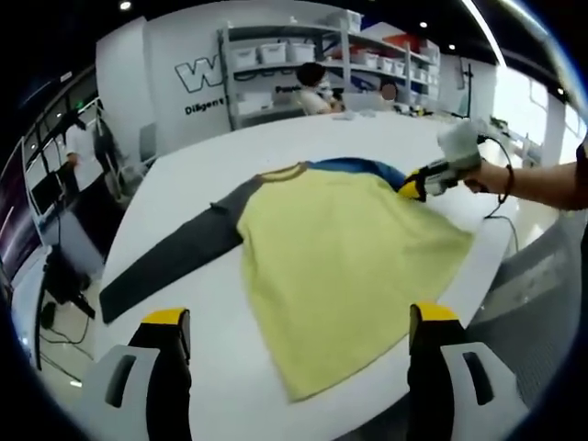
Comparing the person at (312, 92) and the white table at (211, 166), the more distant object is the person.
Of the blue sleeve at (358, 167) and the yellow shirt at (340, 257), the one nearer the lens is the yellow shirt.
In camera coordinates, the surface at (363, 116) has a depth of 108.5cm.
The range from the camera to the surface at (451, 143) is 21.4cm.
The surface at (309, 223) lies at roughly 31.8cm from the camera.
